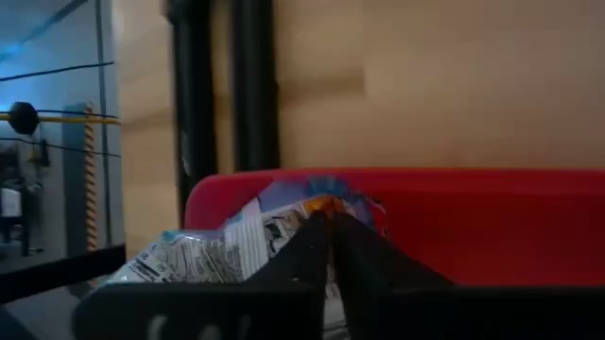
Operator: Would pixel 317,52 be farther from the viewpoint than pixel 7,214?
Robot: no
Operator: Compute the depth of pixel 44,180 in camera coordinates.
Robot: 230.3 centimetres
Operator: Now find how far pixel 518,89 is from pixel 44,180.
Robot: 300.7 centimetres
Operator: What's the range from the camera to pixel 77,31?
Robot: 197.1 centimetres
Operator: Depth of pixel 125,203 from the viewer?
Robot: 27.3 centimetres
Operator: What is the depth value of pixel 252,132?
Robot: 17.1 centimetres
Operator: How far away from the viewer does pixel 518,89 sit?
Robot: 11.9 centimetres
